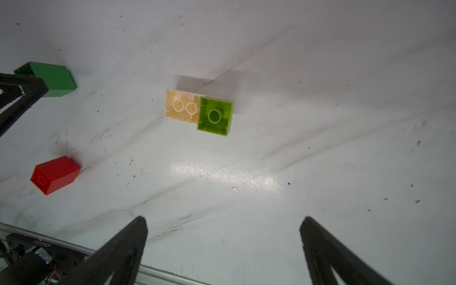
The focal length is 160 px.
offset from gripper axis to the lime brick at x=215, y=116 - left 0.01 metres and up 0.03 metres
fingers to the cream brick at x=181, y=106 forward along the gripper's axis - 0.11 metres
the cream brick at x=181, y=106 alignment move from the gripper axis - left 0.05 metres and up 0.04 metres
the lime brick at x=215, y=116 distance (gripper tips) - 0.10 metres
